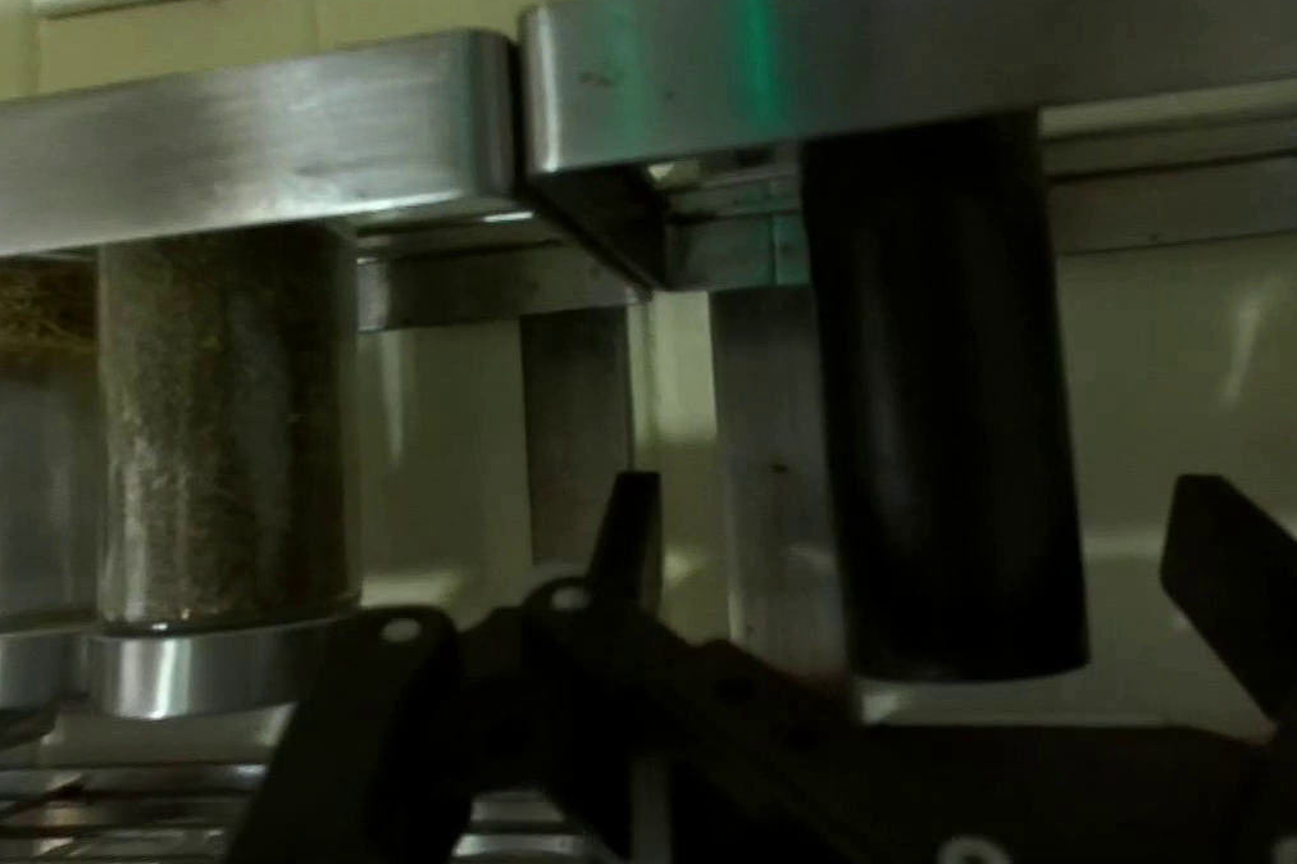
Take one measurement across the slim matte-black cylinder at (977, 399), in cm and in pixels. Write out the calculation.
True span ~ 3.8 cm
Edges: (826, 415), (1066, 391)
Apparent span = sqrt((1066 - 826)**2 + (415 - 391)**2) = 241 px
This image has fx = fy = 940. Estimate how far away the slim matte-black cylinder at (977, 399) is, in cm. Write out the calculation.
Distance = focal length * true span / apparent span = 940 * 3.8 / 241 = 14.8 cm
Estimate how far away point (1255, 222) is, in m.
0.202
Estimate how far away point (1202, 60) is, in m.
0.121
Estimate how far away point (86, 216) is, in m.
0.146
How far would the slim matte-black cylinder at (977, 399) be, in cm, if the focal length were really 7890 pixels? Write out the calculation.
Distance = focal length * true span / apparent span = 7890 * 3.8 / 241 = 124.4 cm
